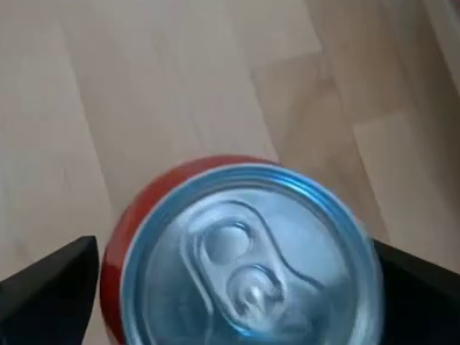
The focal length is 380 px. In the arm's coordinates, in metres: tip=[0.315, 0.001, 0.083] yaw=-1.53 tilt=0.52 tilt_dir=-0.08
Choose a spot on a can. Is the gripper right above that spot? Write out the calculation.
Can: pixel (241, 277)
Where the gripper would land: (221, 255)
Error right in the picture ≈ 0.000 m
Error up in the picture ≈ -0.005 m
Picture right, in the arm's axes = (cos(yaw), sin(yaw)) = (cos(-1.53), sin(-1.53)) = (0.041, -0.999)
Picture up, in the arm's axes = (-sin(yaw), cos(yaw)) = (0.999, 0.041)
Move = error right × picture right + error up × picture up = 0.000 × (0.041, -0.999) + (-0.005) × (0.999, 0.041) = (-0.005, 0.000) m
New position = tip + move = (0.315, 0.001) + (-0.005, 0.000) = (0.310, 0.001) m
Distance to move = √((-0.005)² + 0.000²) = 0.005 m
Lined up (within 0.02 m)? 0.005 < 0.02, so yes
